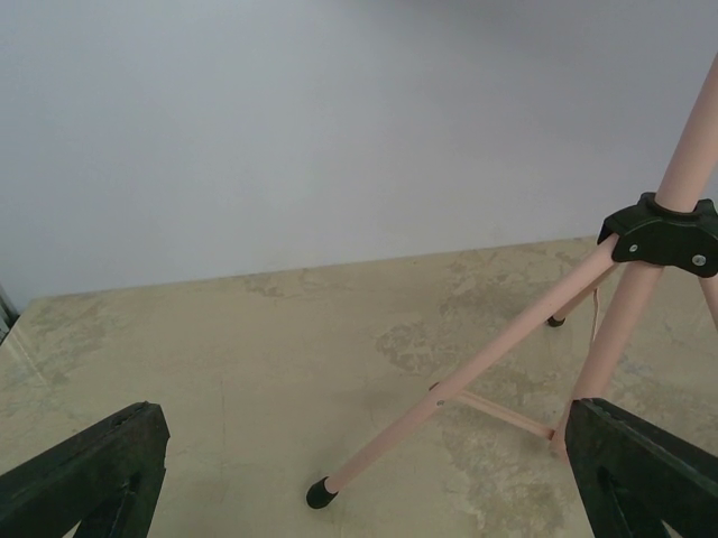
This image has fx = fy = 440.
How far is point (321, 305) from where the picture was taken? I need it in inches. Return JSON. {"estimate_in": 22.8}
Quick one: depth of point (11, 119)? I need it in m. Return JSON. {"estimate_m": 0.462}
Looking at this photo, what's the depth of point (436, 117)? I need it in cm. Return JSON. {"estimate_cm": 55.1}
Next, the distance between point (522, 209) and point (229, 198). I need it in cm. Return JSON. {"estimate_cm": 42.5}
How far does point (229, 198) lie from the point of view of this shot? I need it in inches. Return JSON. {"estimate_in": 22.1}
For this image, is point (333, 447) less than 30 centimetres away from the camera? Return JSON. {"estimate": false}
